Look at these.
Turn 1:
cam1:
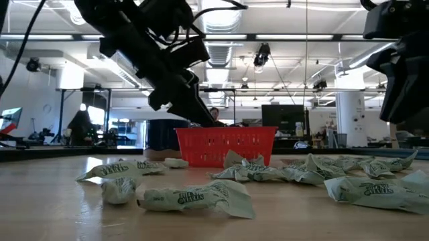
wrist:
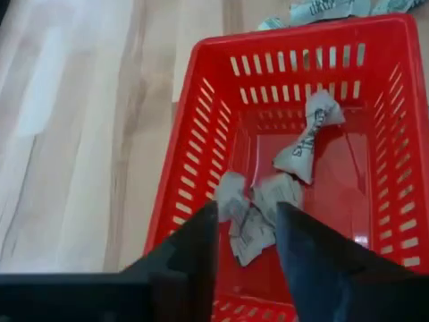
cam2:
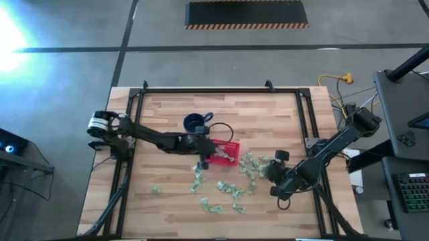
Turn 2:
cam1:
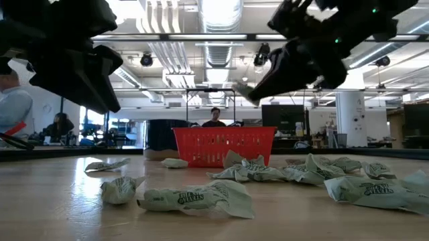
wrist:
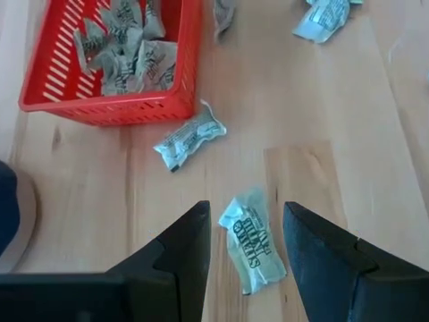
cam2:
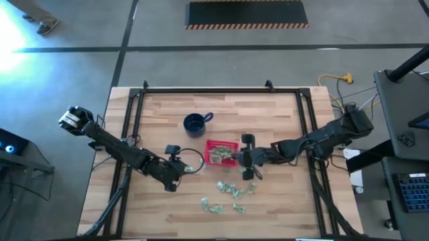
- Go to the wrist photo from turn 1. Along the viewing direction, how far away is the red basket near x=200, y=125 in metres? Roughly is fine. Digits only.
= 0.17
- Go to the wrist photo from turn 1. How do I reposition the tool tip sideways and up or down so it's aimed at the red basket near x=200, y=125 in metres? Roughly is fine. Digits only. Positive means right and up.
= -0.02, 0.02
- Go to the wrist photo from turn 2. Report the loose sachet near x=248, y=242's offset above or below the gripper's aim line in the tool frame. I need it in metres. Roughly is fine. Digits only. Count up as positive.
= -0.05
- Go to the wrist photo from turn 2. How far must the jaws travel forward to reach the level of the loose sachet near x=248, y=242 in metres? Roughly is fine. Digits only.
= 0.05
